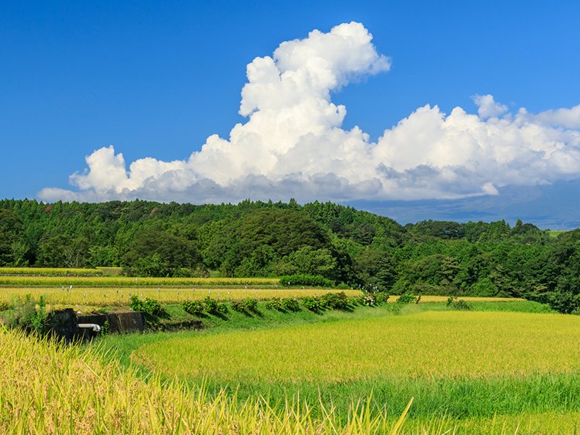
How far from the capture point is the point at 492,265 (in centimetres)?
7946

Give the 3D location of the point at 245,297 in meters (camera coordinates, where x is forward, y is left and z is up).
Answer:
(35.16, 2.62, -4.67)

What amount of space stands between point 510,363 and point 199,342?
31.4 feet

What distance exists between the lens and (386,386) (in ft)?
36.7

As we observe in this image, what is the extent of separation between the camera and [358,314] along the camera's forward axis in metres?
40.3

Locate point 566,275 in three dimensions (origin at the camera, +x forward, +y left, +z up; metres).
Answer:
(74.56, -32.94, -6.94)

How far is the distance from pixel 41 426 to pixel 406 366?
467 inches

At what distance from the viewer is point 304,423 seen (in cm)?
409

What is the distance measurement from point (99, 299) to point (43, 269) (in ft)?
135

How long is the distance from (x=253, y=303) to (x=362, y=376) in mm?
20436

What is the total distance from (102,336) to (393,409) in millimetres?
14742

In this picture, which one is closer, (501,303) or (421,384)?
(421,384)

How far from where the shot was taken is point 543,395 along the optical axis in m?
10.8

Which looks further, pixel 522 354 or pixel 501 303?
pixel 501 303

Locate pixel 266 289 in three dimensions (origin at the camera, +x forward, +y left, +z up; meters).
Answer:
(48.46, 1.88, -5.81)

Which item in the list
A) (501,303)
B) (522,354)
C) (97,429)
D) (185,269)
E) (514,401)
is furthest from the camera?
(185,269)

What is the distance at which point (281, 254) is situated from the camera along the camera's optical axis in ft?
262

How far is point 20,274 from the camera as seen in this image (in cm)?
5805

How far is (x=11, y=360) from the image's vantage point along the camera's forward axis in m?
6.25

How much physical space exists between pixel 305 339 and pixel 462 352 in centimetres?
573

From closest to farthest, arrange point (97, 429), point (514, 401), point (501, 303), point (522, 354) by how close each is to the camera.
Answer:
point (97, 429), point (514, 401), point (522, 354), point (501, 303)

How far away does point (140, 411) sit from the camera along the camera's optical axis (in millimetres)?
4130

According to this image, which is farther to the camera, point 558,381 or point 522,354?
point 522,354
